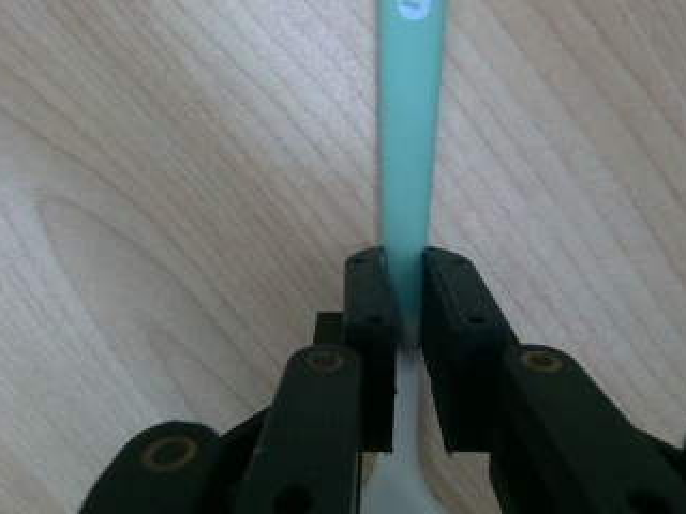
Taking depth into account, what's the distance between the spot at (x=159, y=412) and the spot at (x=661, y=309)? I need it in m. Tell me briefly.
Estimated: 0.126 m.

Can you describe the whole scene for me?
Seen from above, two black gripper fingers are on either side of a slim object with a mint-green handle that fades to a whitish, widening end. Behind it is a pale surface with a wood-grain pattern, and nothing else is lying on it in view.

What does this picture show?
A black gripper is closed around a mint-green and whitish utensil-like object over a light wood-grain surface.

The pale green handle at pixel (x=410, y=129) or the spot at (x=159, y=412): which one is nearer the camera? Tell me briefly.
The pale green handle at pixel (x=410, y=129).

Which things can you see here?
I can see a black two-fingered gripper, a mint-green and whitish utensil-like object, and a light wood-grain surface.

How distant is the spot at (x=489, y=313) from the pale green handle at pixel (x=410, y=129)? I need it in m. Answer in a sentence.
The distance is about 0.040 m.

